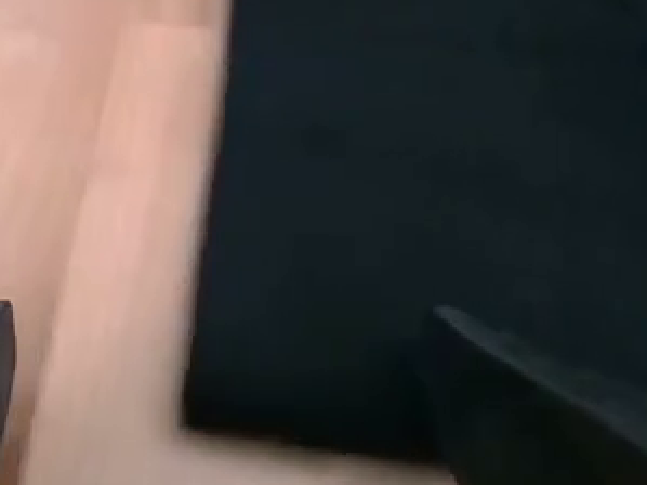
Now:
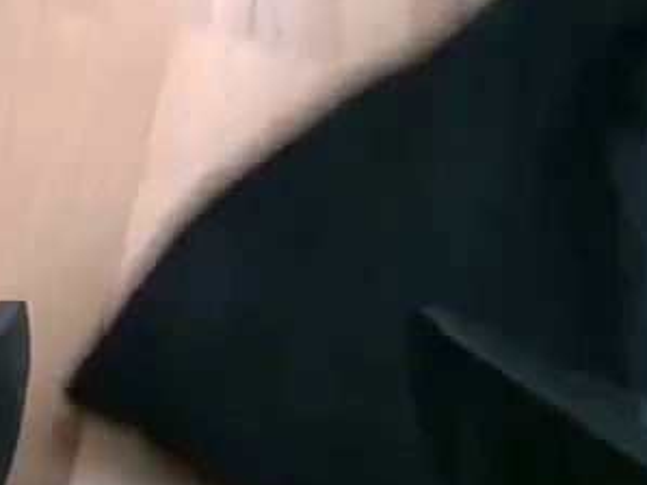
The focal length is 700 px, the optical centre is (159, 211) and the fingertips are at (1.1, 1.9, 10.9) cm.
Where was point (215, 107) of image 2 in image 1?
[164, 101]
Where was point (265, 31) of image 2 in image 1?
[217, 19]
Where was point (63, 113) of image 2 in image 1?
[6, 130]
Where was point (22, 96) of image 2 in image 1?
out of view
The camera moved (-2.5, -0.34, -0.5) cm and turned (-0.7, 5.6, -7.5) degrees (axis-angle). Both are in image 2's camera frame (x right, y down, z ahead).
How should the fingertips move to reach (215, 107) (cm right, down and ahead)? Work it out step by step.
In image 1: (164, 101)
Lens distortion: small
Corrected for the turn = (164, 101) rotated by (0.7, -5.6, 7.5) degrees = (111, 89)
Parallax in x = 111 - 215 = -104 px
Pixels from centre = 111 - 159 = -48 px
Depth = (focal length * move right - pixels from centre * move ahead) / parallax = (700 * (-2.5) - (-48) * (-0.5)) / (-104) = (-1750 - 24) / (-104) = -1774 / (-104) = 17.1 cm
Right of the camera = (x - centre x) * depth / focal length = (215 - 159) * 17.1 / 700 = 1.4 cm
Down from the camera = (y - centre y) * depth / focal length = (107 - 211) * 17.1 / 700 = -2.5 cm
Offset = (right, down, depth) - fingertips = (1.4, -2.5, 17.1) - (1.1, 1.9, 10.9) = (0.3, -4.4, 6.2) cm
Between the fingers? no
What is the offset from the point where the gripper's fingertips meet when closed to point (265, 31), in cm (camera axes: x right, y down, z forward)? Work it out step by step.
In image 1: (217, 19)
Lens distortion: small
Corrected for the turn = (217, 19) rotated by (0.7, -5.6, 7.5) degrees = (174, 16)
Parallax in x = 174 - 265 = -91 px
Pixels from centre = 174 - 159 = 15 px
Depth = (focal length * move right - pixels from centre * move ahead) / parallax = (700 * (-2.5) - 15 * (-0.5)) / (-91) = (-1750 - (-7.5)) / (-91) = -1742.5 / (-91) = 19.1 cm
Right of the camera = (x - centre x) * depth / focal length = (265 - 159) * 19.1 / 700 = 2.9 cm
Down from the camera = (y - centre y) * depth / focal length = (31 - 211) * 19.1 / 700 = -4.9 cm
Offset = (right, down, depth) - fingertips = (2.9, -4.9, 19.1) - (1.1, 1.9, 10.9) = (1.8, -6.8, 8.2) cm
Between the fingers? no
